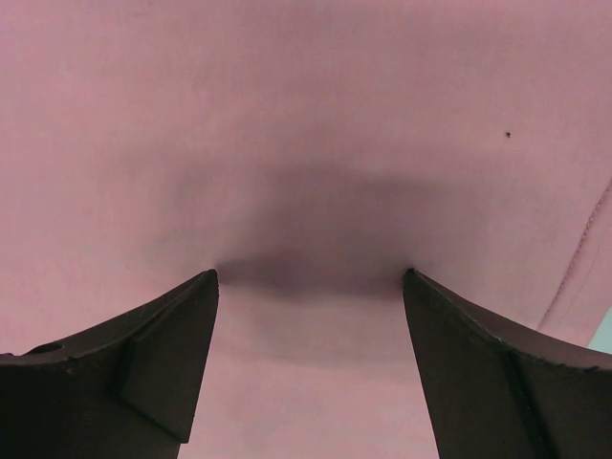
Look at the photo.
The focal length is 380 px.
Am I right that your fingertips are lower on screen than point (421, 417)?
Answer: no
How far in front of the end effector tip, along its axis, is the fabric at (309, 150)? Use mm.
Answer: 24 millimeters
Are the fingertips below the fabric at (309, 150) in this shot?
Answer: yes
